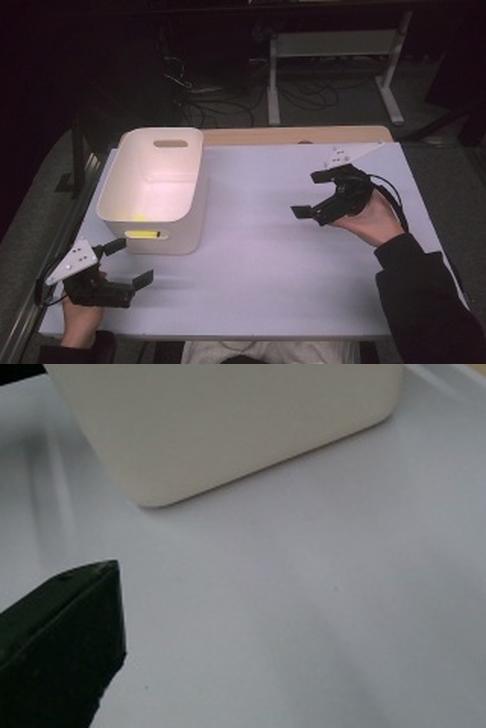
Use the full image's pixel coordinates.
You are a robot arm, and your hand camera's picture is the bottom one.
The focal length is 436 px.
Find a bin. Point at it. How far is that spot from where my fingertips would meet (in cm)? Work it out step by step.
Where the fingertips would meet: at (325, 567), depth ≈ 11.2 cm
Bin: at (216, 392), depth ≈ 27.7 cm
Forward = object depth − fingertip depth = 27.7 − 11.2 = 16.5 cm
Right of the fingertips ≈ -5.6 cm
Down from the fingertips ≈ -10.1 cm
Straight-line distance = √(forward² + right² + down²) = √(16.5² + (-5.6)² + (-10.1)²) = 20.1 cm
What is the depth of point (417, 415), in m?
0.38
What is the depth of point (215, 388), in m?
0.27
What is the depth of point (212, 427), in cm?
29.3
